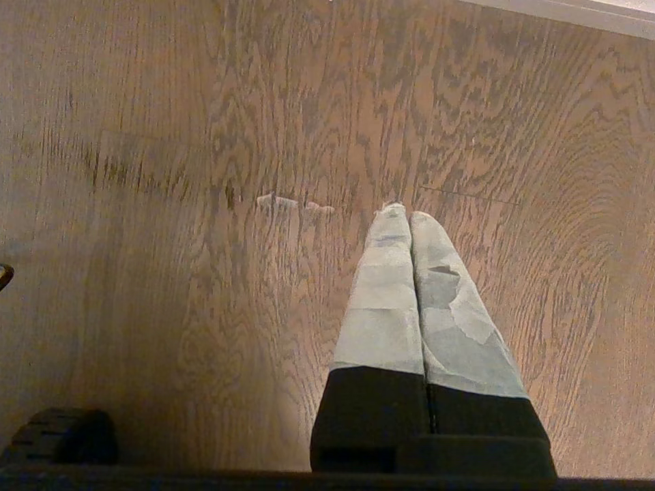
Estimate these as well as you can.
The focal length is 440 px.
please estimate depth for pixel <134, 435> 577 millimeters
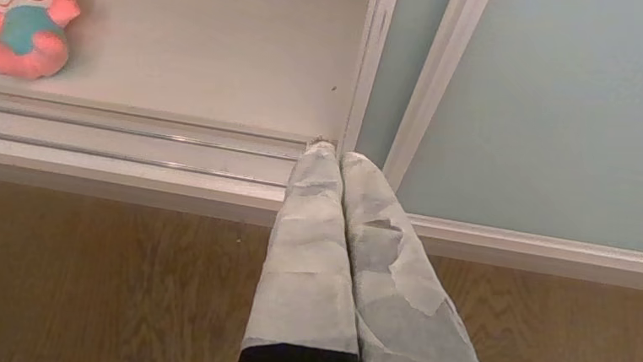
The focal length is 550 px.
please estimate depth for pixel <244, 86> 737 millimeters
